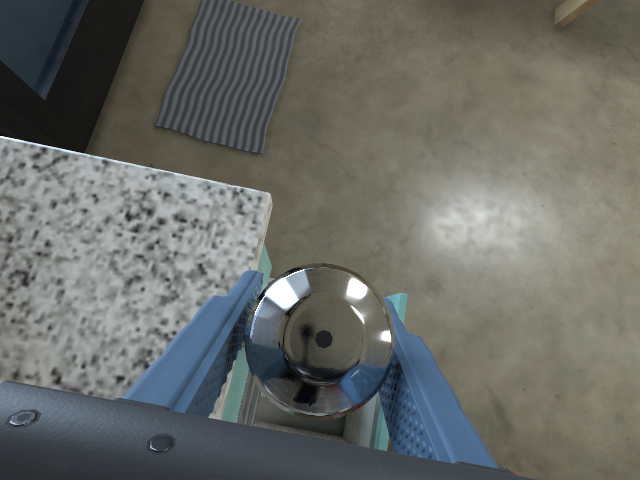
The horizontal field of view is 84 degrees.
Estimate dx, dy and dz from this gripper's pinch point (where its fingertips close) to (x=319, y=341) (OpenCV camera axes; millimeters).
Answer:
(3, -3, -87)

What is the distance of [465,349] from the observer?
47.80 inches

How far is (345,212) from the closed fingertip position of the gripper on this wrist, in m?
1.10

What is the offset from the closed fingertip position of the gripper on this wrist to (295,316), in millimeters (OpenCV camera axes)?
(-5, -10, -85)

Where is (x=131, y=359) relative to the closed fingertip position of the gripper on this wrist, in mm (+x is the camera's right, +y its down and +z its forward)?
(-154, 63, 92)

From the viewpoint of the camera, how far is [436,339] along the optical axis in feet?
3.98

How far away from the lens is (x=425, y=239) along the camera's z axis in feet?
4.24

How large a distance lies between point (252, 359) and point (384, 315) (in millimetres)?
49

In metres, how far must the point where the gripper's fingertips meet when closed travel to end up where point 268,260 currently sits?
0.46

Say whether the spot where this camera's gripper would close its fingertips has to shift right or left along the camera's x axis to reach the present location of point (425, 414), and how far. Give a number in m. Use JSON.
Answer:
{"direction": "right", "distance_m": 0.034}

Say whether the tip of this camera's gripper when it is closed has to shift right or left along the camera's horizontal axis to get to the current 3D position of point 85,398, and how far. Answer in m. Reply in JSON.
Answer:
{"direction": "left", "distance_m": 0.043}

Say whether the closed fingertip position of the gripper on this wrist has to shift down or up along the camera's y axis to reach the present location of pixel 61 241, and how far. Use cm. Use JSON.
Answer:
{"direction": "up", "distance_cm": 3.5}

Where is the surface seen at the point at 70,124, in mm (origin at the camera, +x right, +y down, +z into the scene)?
(-808, -374, 1154)

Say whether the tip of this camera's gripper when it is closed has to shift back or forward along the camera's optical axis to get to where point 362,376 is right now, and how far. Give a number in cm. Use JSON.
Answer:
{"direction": "back", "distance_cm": 8.5}

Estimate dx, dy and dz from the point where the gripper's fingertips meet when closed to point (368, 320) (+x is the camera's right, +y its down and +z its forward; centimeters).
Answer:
(2.0, -0.8, -8.1)

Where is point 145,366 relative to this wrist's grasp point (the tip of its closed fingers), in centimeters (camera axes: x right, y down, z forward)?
(-14.2, 6.9, 9.1)

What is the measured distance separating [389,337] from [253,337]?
0.05m

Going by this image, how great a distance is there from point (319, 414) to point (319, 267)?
0.05 m

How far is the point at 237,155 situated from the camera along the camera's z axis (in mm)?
1309

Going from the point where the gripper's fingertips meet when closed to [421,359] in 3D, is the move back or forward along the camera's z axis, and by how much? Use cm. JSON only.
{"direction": "back", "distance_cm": 6.8}
